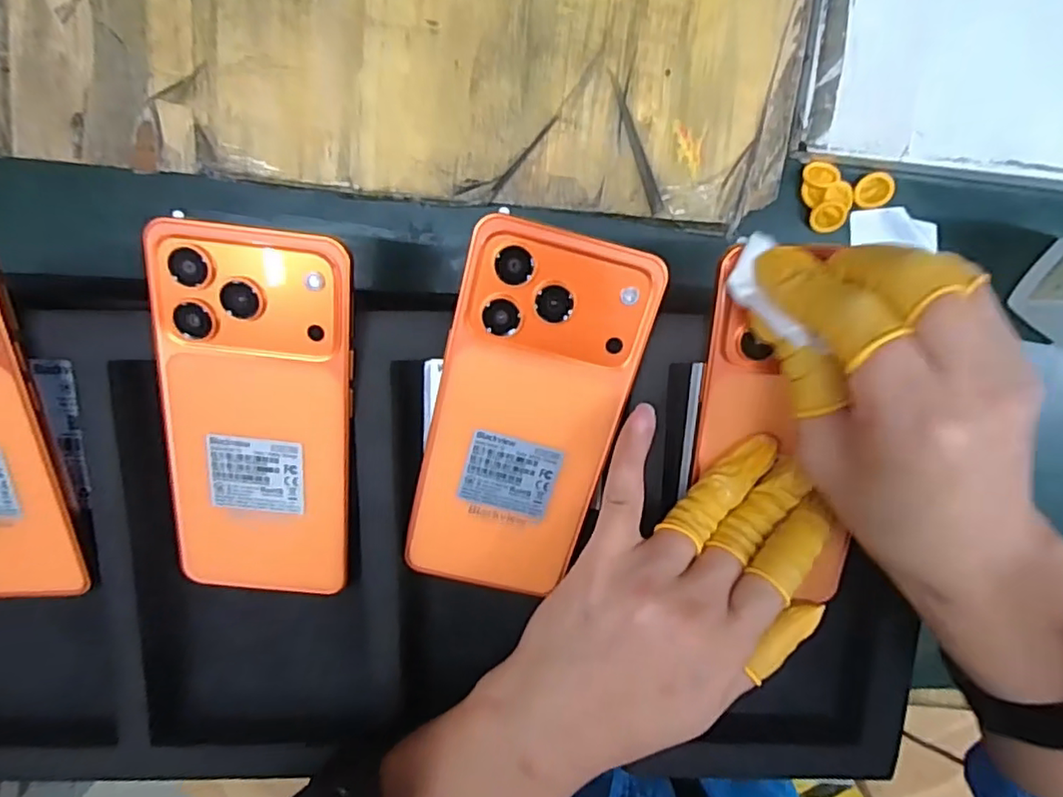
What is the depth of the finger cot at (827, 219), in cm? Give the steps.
Opposite edges: (808, 217), (847, 217)
True span across the line of sight ≈ 2.3 cm
Apparent span = 847 - 808 = 39 px
Focal length ≈ 590 px
Depth = focal length · true span / apparent span = 590 · 2.3 / 39 = 34.8 cm
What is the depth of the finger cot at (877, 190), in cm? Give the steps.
Opposite edges: (853, 189), (896, 189)
True span across the line of sight ≈ 2.5 cm
Apparent span = 896 - 853 = 43 px
Depth = focal length · true span / apparent span = 590 · 2.5 / 43 = 34.3 cm
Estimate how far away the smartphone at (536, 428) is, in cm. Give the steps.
Opposite edges: (577, 233), (479, 584)
True span across the line of sight ≈ 15.3 cm
Apparent span = √((577 - 479)² + (584 - 233)²) = 364 px
Depth = focal length · true span / apparent span = 590 · 15.3 / 364 = 24.8 cm
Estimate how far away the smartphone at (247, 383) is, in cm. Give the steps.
Opposite edges: (247, 226), (247, 587)
True span across the line of sight ≈ 15.1 cm
Apparent span = 587 - 226 = 361 px
Depth = focal length · true span / apparent span = 590 · 15.1 / 361 = 24.7 cm
